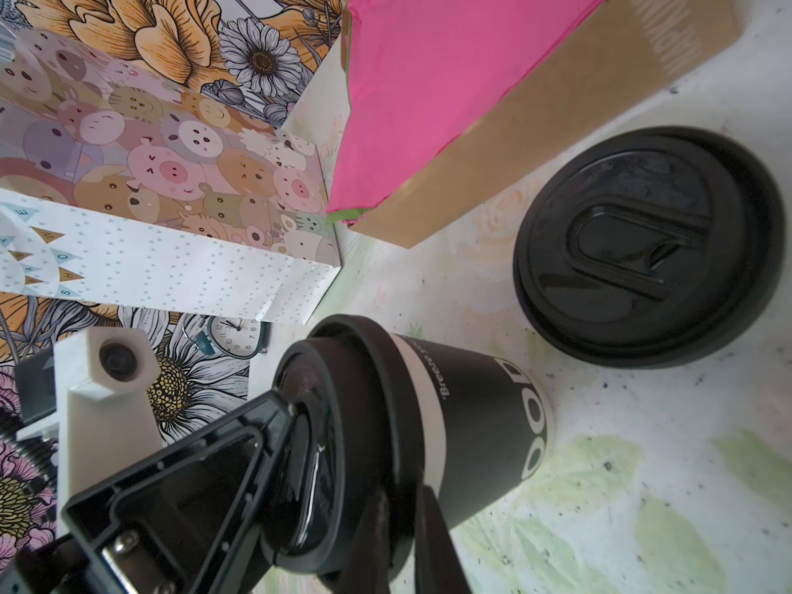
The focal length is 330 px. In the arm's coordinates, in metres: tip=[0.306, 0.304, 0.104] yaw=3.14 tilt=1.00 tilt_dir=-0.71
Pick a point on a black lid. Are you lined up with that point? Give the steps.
Black lid: at (347, 436)
Spot straight below the gripper: (459, 480)
Error right in the picture ≈ -0.006 m
Error up in the picture ≈ 0.017 m
Picture right, in the arm's axes = (cos(yaw), sin(yaw)) = (cos(3.14), sin(3.14)) = (-1.000, 0.002)
Picture up, in the arm's axes = (-sin(yaw), cos(yaw)) = (-0.002, -1.000)
Move = error right × picture right + error up × picture up = -0.006 × (-1.000, 0.002) + 0.017 × (-0.002, -1.000) = (0.006, -0.017) m
New position = tip + move = (0.306, 0.304) + (0.006, -0.017) = (0.312, 0.287) m
Length of the move = √(0.006² + (-0.017)²) = 0.018 m
Lined up (within 0.02 m)? 0.018 < 0.02, so yes
